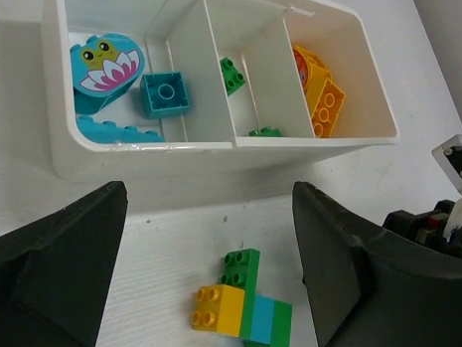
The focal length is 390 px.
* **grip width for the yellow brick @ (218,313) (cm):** 3.3
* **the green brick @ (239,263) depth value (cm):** 29.9
